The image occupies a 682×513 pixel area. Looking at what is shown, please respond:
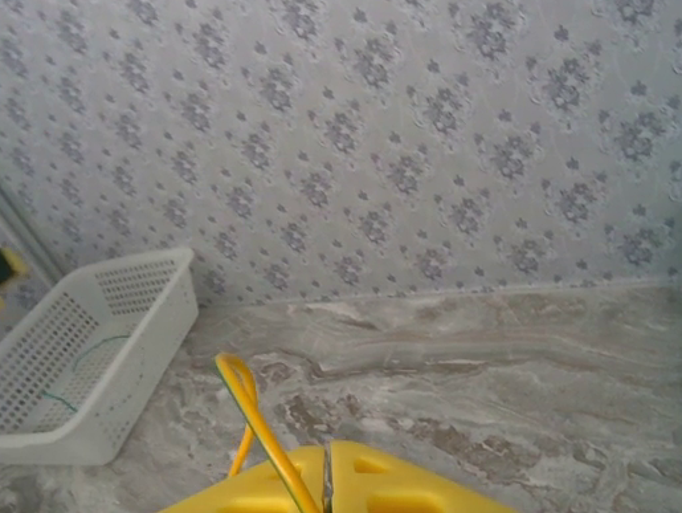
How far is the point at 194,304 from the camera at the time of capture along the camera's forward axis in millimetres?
783

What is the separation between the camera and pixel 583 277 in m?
0.612

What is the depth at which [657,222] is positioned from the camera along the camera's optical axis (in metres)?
0.548

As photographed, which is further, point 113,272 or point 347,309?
point 113,272

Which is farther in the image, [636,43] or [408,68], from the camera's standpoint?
[408,68]

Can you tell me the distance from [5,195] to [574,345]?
86.3cm

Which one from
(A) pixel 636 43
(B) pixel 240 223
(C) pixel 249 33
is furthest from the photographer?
(B) pixel 240 223

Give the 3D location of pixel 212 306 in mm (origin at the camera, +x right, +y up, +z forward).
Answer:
(-208, -81, 826)

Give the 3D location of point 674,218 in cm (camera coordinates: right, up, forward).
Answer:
(34.1, 3.9, 54.0)

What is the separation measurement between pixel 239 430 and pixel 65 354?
0.378 metres

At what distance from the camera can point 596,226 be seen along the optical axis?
1.868 feet

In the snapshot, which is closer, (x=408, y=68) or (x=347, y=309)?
(x=408, y=68)

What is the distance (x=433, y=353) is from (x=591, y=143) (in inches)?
10.62

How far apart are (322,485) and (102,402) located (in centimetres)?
57.2

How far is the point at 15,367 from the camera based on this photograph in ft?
2.351

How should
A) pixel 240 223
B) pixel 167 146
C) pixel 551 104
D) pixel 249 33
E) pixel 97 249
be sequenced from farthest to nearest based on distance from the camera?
pixel 97 249 > pixel 240 223 > pixel 167 146 > pixel 249 33 > pixel 551 104

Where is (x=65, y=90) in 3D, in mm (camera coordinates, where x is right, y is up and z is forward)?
(-363, 218, 670)

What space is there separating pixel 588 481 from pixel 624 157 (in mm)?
307

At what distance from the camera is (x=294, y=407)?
22.99 inches

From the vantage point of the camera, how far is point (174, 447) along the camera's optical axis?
1.945 feet

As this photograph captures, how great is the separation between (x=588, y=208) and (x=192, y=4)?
474 mm

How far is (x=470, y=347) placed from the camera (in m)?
0.574

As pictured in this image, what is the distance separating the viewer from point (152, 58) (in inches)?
23.80
